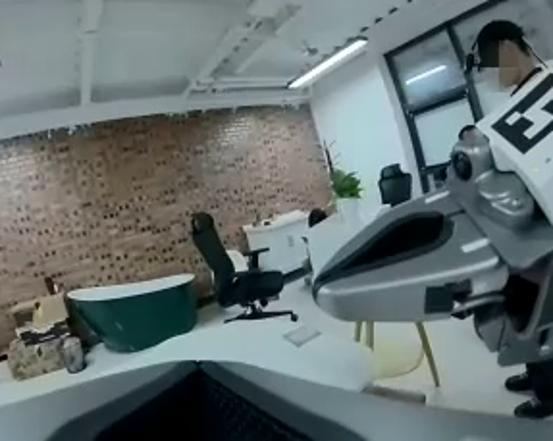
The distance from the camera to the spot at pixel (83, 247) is two hundred sixty-two centimetres.
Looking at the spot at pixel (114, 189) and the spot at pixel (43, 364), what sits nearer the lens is the spot at pixel (43, 364).
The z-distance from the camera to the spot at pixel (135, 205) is three hundred five centimetres.
